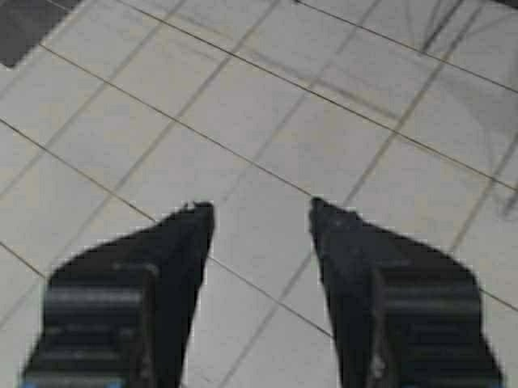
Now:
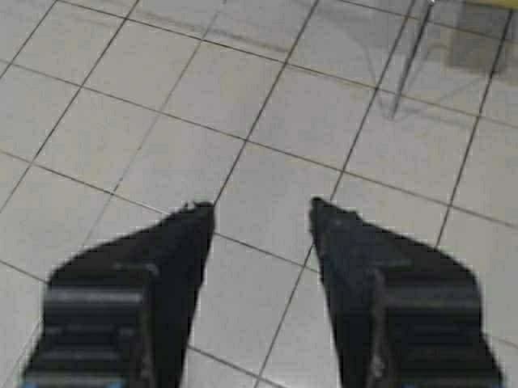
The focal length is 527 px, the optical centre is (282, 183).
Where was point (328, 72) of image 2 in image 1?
[441, 150]
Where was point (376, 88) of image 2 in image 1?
[493, 179]
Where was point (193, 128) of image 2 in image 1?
[286, 186]
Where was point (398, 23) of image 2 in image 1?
out of view
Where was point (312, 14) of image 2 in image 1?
[432, 81]
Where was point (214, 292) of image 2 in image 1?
[283, 375]
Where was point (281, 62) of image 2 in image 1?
[390, 130]
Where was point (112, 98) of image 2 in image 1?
[206, 136]
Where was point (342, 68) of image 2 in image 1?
[457, 149]
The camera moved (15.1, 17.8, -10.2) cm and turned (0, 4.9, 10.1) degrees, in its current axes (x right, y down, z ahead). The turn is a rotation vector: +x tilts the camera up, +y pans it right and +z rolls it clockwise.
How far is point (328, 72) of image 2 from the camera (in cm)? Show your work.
Same point in image 1: (441, 150)
Lens distortion: small
With the camera's turn undone = (441, 150) rotated by (0, -4.9, -10.1) degrees = (385, 128)
Parallax in x = 385 - 328 = 57 px
Pixels from centre = 385 - 282 = 103 px
Depth = (focal length * move right - pixels from centre * move ahead) / parallax = (527 * 15.1 - 103 * (-10.2)) / 57 = (7957.7 - (-1050.6)) / 57 = 9008.3 / 57 = 158.0 cm
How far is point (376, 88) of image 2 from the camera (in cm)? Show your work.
Same point in image 1: (493, 179)
Lens distortion: small
With the camera's turn undone = (493, 179) rotated by (0, -4.9, -10.1) degrees = (439, 147)
Parallax in x = 439 - 376 = 63 px
Pixels from centre = 439 - 282 = 157 px
Depth = (focal length * move right - pixels from centre * move ahead) / parallax = (527 * 15.1 - 157 * (-10.2)) / 63 = (7957.7 - (-1601.4)) / 63 = 9559.1 / 63 = 151.7 cm
